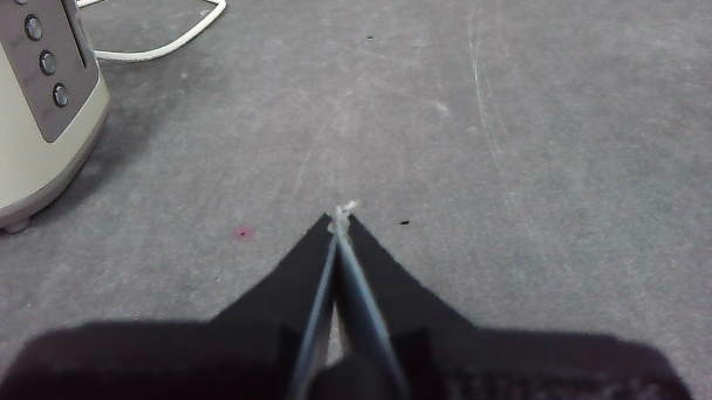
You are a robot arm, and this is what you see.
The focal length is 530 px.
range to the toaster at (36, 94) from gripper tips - 23 cm
